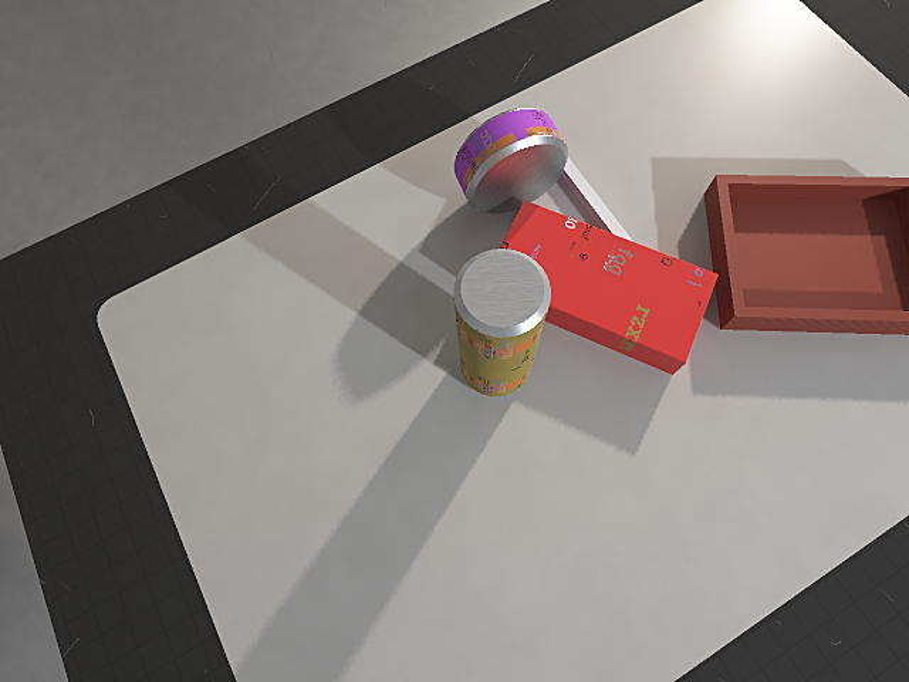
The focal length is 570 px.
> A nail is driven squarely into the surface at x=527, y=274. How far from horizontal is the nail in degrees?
90
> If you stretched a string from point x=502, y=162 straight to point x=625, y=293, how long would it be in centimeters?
13.0
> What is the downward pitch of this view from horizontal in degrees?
70
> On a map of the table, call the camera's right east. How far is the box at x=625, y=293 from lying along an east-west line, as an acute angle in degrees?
26
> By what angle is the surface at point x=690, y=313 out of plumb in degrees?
90
